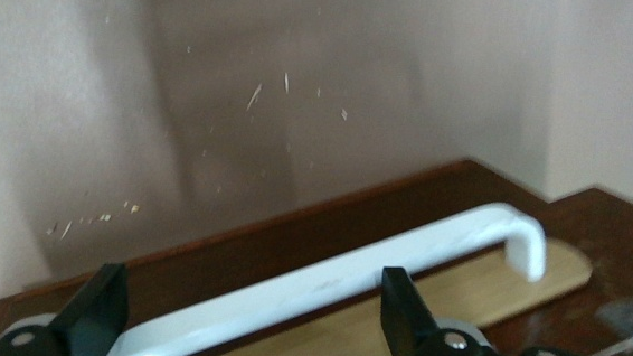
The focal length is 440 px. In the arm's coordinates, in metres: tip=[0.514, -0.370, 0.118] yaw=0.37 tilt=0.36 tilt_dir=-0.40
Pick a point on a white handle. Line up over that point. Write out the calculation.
White handle: pixel (180, 334)
Going straight down, the gripper lands at: (252, 285)
Error right in the image: about -0.028 m
Error up in the image: about -0.005 m
Image right, in the arm's axes = (cos(yaw), sin(yaw)) = (cos(0.37), sin(0.37)) = (0.932, 0.362)
Image up, in the arm's axes = (-sin(yaw), cos(yaw)) = (-0.362, 0.932)
Move = error right * image right + error up * image up = -0.028 * (0.932, 0.362) + (-0.005) * (-0.362, 0.932) = (-0.024, -0.015) m
New position = tip + move = (0.514, -0.370) + (-0.024, -0.015) = (0.490, -0.385) m
Length of the move = sqrt((-0.024)^2 + (-0.015)^2) = 0.028 m
Lined up before the move (within 0.02 m)? 0.028 >= 0.02, so no
